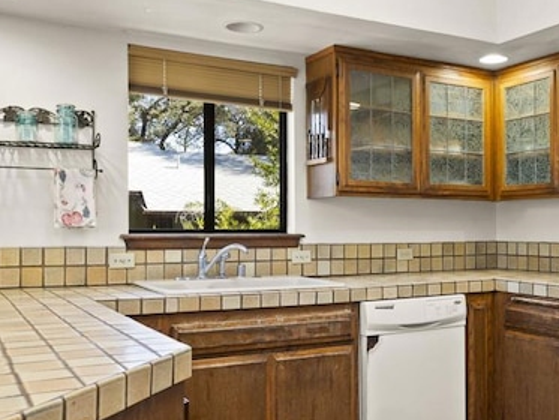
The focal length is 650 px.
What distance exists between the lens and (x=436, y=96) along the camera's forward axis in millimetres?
3659

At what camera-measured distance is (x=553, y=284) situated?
116 inches

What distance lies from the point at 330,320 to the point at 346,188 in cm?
79

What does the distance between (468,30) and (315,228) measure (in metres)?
1.31

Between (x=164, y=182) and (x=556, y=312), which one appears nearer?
(x=556, y=312)

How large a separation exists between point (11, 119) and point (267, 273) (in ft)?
4.60

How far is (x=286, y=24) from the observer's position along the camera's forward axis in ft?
10.2

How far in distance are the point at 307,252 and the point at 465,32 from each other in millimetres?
1413

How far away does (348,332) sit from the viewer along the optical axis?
9.57 feet

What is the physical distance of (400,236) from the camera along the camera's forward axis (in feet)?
12.6

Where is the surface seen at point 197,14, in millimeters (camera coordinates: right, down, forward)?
(-359, -865, 3011)

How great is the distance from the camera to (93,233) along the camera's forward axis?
126 inches

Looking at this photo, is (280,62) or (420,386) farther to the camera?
(280,62)

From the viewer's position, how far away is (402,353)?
118 inches

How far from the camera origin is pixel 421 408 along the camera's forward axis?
302cm

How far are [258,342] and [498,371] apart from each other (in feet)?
4.51

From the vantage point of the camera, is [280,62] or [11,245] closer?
[11,245]

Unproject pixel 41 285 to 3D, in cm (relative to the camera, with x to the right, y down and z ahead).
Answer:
(-107, 35, 306)

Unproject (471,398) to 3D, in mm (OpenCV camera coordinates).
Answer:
(983, 966, 3214)

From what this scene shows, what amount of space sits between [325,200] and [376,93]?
2.12 feet

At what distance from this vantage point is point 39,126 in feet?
10.2
